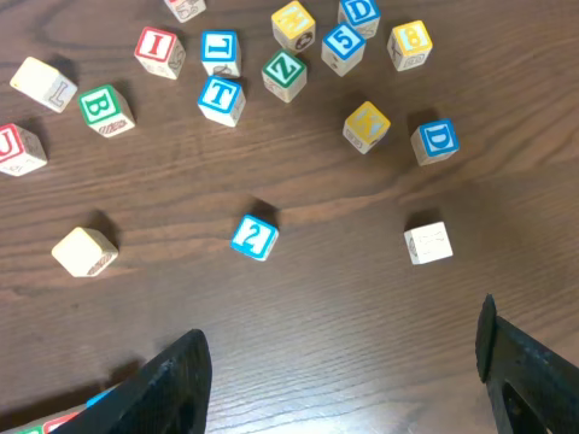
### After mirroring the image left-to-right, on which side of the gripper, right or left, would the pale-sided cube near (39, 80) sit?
right

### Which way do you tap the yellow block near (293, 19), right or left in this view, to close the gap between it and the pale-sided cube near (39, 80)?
left

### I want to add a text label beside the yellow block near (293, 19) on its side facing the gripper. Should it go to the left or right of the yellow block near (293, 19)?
right

